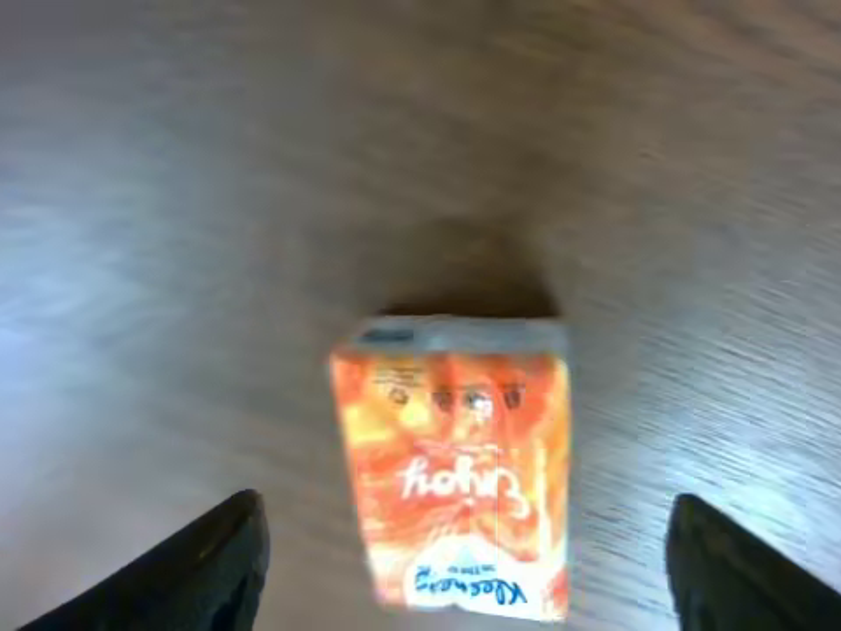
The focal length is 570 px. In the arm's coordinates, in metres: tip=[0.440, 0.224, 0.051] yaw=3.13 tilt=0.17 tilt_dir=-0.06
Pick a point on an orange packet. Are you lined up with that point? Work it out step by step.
Orange packet: at (452, 391)
Spot straight below the gripper: (483, 439)
Gap right in the picture ~ -0.006 m
Gap up in the picture ~ 0.010 m
Picture right, in the arm's axes = (cos(yaw), sin(yaw)) = (cos(3.13), sin(3.13)) = (-1.000, 0.012)
Picture up, in the arm's axes = (-sin(yaw), cos(yaw)) = (-0.012, -1.000)
Move = gap right * picture right + gap up * picture up = -0.006 * (-1.000, 0.012) + 0.010 * (-0.012, -1.000) = (0.006, -0.010) m
Target = tip + move = (0.440, 0.224) + (0.006, -0.010) = (0.446, 0.214) m
Distance to move = sqrt(0.006**2 + (-0.010)**2) = 0.012 m
Lined up (within 0.02 m)? 0.012 < 0.02, so yes
